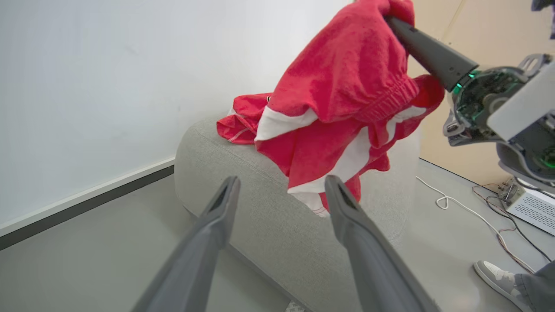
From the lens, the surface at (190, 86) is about 27.6 inches away.
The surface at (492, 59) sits 42.7 inches from the camera.
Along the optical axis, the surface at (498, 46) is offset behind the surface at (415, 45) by 34.9 inches.
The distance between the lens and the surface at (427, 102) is 6.5 inches.
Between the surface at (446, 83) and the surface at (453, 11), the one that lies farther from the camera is the surface at (453, 11).
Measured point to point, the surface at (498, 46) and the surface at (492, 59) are 2.5 inches apart.
